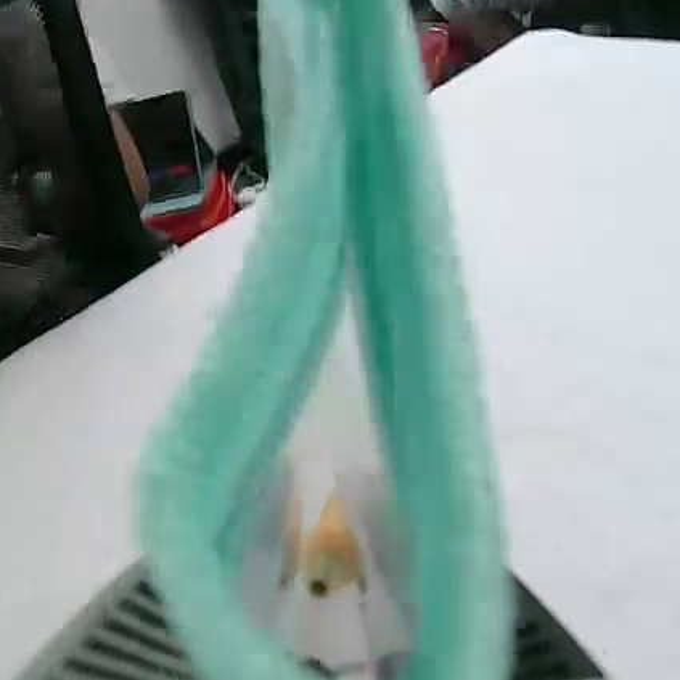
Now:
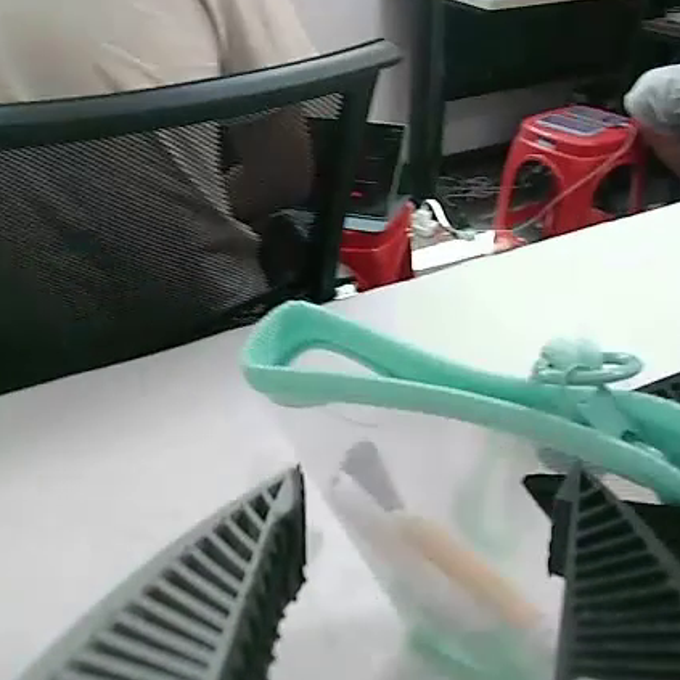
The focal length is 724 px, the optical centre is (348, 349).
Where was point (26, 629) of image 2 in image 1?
out of view
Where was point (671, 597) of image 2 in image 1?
on the gripper
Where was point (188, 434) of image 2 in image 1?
out of view
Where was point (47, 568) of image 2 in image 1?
out of view
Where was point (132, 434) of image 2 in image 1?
out of view
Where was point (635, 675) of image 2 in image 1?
on the gripper
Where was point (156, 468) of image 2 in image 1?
out of view
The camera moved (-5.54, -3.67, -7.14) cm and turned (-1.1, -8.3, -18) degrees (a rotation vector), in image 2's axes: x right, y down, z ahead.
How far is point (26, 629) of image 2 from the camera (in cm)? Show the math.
In image 1: out of view, so can't triangulate
Depth by eye ~ 37.9 cm
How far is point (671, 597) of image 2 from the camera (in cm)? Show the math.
In image 1: it moves with the camera, so can't triangulate
Depth by eye ~ 9.2 cm
